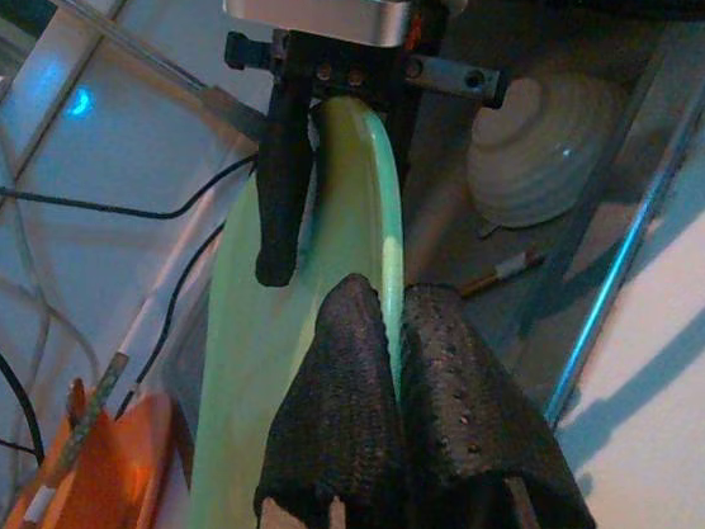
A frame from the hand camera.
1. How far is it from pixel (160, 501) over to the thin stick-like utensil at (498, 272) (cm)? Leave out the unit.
31.0
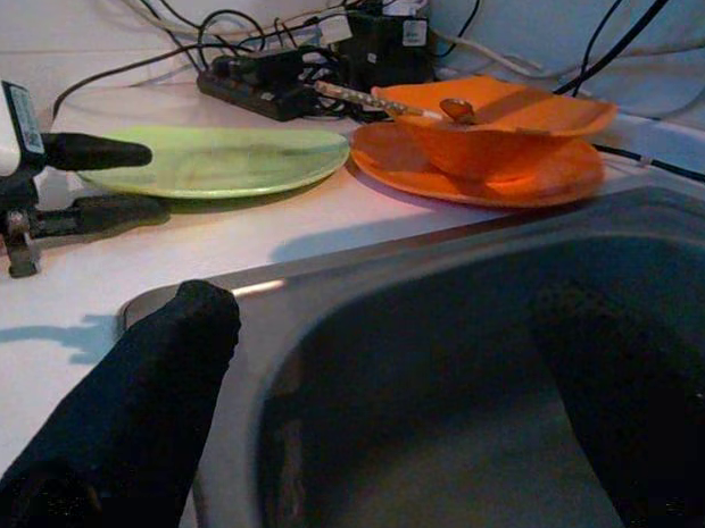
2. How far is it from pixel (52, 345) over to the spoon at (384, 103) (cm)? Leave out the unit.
25.8
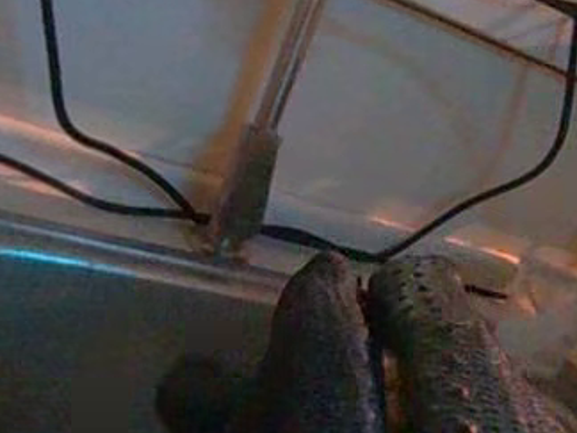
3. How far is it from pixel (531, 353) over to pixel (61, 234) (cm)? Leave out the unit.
33.2
